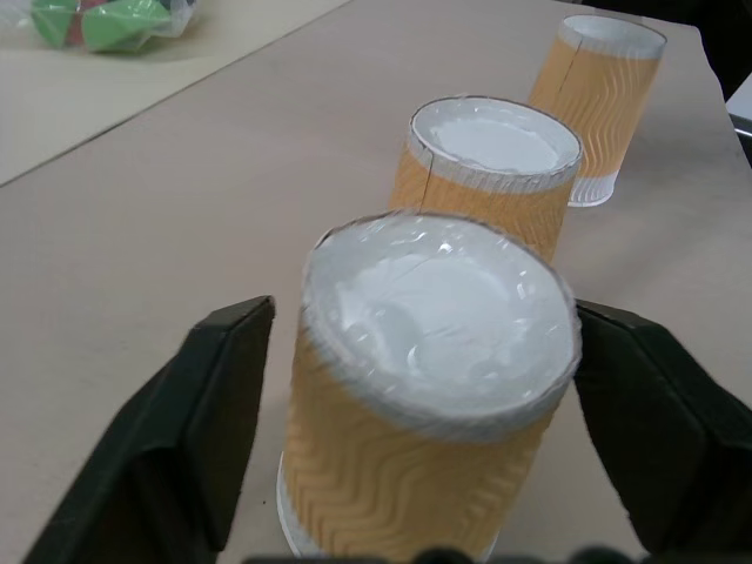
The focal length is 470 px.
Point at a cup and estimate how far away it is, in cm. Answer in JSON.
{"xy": [599, 71], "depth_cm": 22.7}
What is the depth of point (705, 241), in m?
0.254
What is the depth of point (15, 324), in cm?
17.2
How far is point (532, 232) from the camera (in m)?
0.136
